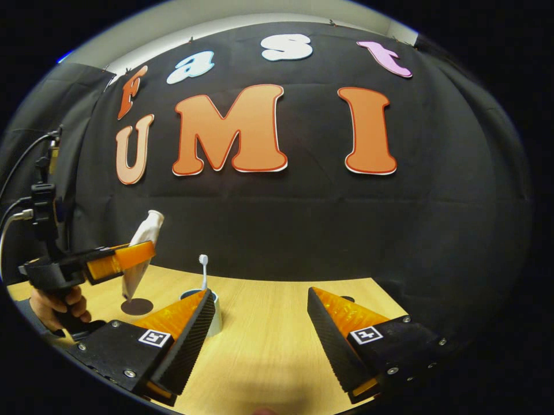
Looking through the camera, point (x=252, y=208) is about 525 mm away.
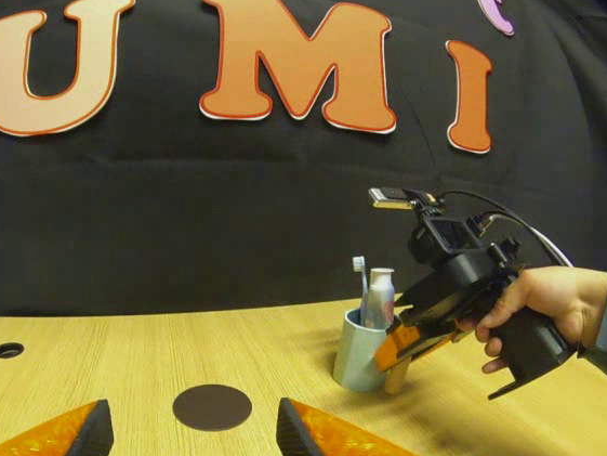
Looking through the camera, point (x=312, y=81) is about 611 mm away.
